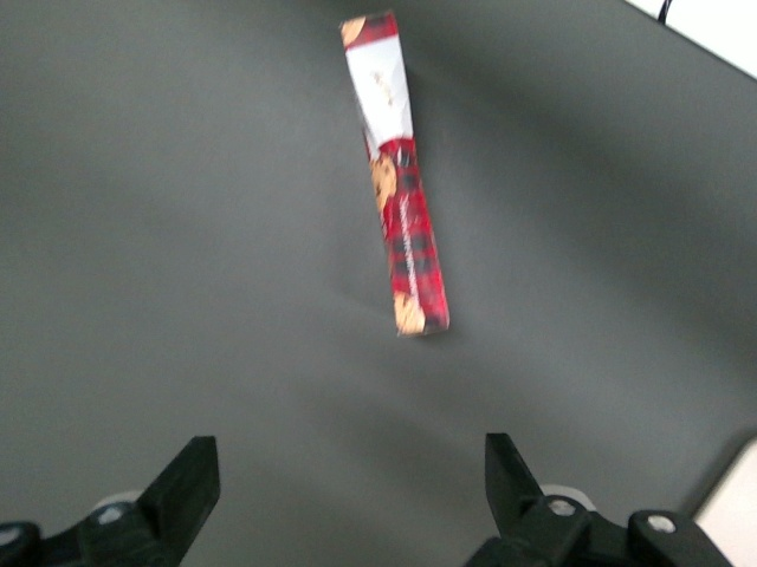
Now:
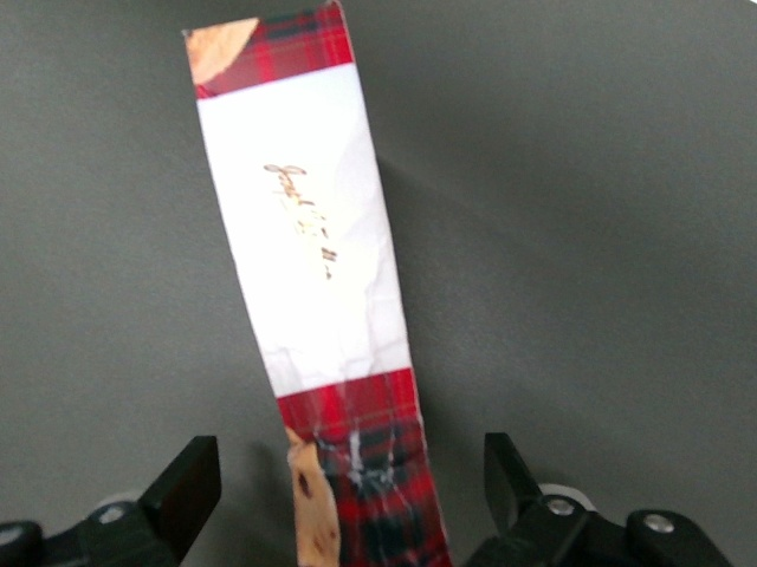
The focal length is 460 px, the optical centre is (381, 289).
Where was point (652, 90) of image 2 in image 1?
[534, 28]
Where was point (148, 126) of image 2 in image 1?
[290, 50]
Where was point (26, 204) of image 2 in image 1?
[237, 91]
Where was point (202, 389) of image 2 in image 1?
[324, 174]
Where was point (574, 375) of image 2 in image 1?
[485, 167]
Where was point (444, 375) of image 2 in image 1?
[428, 167]
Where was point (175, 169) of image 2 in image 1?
[305, 72]
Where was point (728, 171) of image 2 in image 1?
[565, 71]
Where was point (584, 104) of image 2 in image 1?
[501, 36]
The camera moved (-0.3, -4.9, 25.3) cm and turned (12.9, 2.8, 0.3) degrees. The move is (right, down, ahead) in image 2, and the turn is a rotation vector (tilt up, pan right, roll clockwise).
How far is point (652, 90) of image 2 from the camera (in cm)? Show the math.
In image 1: (534, 28)
Lens distortion: small
With the camera's turn undone = (534, 28) rotated by (-12.9, -2.8, -0.3) degrees = (496, 153)
Parallax in x = 496 − 652 = -156 px
Pixels from centre = 496 − 381 = 115 px
Depth = (focal length × move right − pixels from centre × move ahead) ÷ parallax = (460 × (-0.3) − 115 × 25.3) ÷ (-156) = (-138 − 2909.5) ÷ (-156) = -3047.5 ÷ (-156) = 19.5 cm
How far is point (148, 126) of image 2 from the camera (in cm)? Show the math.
In image 1: (290, 50)
Lens distortion: small
With the camera's turn undone = (290, 50) rotated by (-12.9, -2.8, -0.3) degrees = (274, 168)
Parallax in x = 274 − 148 = 126 px
Pixels from centre = 274 − 381 = -107 px
Depth = (focal length × move right − pixels from centre × move ahead) ÷ parallax = (460 × (-0.3) − (-107) × 25.3) ÷ 126 = (-138 − (-2707.1)) ÷ 126 = 2569.1 ÷ 126 = 20.4 cm
